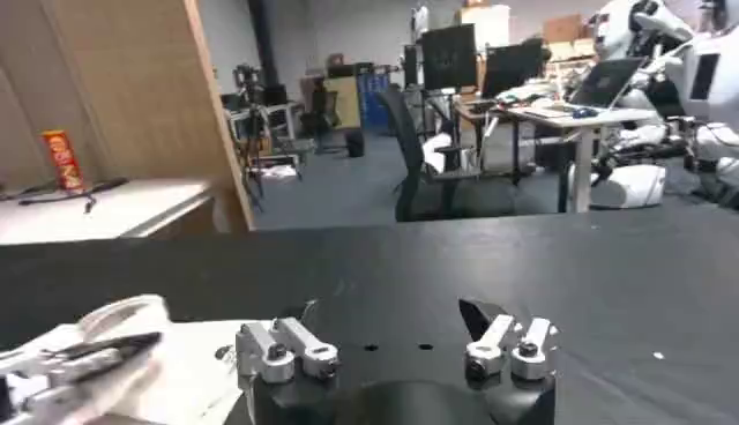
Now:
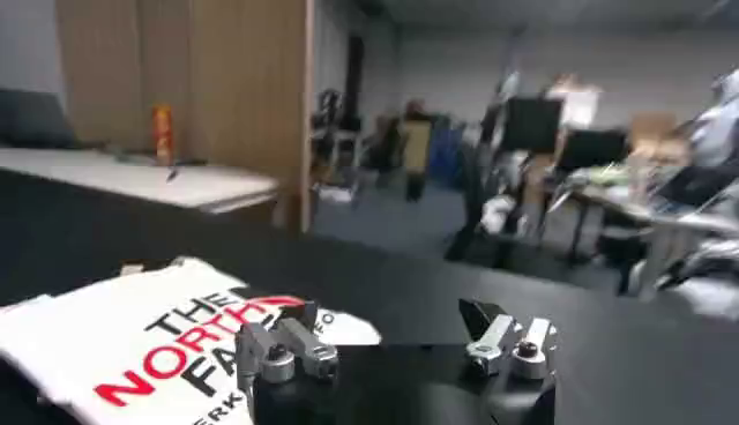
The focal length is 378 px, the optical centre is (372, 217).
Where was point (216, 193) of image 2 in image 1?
[146, 211]
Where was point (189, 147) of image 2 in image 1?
[101, 168]
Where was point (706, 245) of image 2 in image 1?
[624, 135]
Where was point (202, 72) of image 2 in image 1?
[88, 82]
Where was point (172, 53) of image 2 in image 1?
[45, 68]
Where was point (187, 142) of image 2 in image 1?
[97, 164]
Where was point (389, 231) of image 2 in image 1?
[341, 194]
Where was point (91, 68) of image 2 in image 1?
out of view
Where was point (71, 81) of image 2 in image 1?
out of view
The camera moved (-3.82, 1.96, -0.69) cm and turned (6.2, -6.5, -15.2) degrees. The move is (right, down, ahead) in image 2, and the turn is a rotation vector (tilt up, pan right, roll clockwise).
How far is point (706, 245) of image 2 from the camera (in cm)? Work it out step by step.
Match in image 1: (624, 135)
Lens distortion: small
Corrected for the turn = (624, 135) rotated by (-6.2, 6.5, 15.2) degrees = (697, 251)
Parallax in x = 697 - 706 = -9 px, too small to triangulate
Depth ≈ 162.3 cm
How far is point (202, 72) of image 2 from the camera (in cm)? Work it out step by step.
Match in image 1: (88, 82)
Lens distortion: small
Corrected for the turn = (88, 82) rotated by (-6.2, 6.5, 15.2) degrees = (193, 77)
Parallax in x = 193 - 202 = -9 px, too small to triangulate
Depth ≈ 159.5 cm
